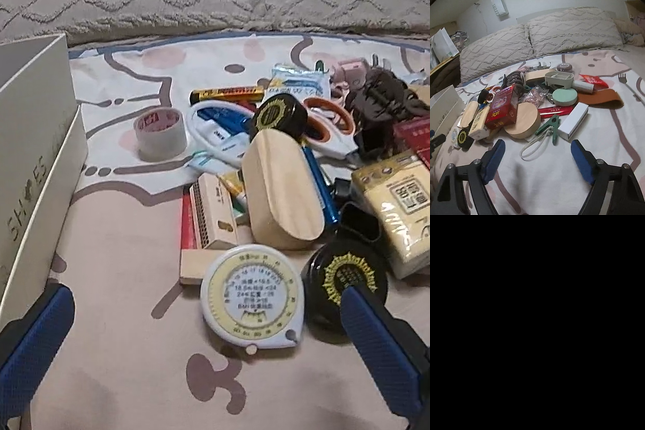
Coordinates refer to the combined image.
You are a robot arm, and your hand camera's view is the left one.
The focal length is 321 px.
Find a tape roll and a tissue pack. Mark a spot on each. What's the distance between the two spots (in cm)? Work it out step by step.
Tape roll: pixel (159, 132), depth ≈ 25.8 cm
Tissue pack: pixel (408, 217), depth ≈ 15.6 cm
Difference across the image ≈ 16.7 cm
Depth difference = 25.8 - 15.6 = 10.2 cm
Straight-line distance = √(difference across the image² + depth difference²) = √(16.7² + 10.2²) = 19.6 cm
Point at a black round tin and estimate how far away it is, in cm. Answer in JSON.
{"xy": [345, 273], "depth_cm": 14.9}
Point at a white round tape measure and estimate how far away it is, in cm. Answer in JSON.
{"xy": [251, 299], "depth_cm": 14.8}
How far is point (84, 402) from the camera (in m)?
0.129
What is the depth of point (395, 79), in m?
0.237
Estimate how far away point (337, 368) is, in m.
0.135
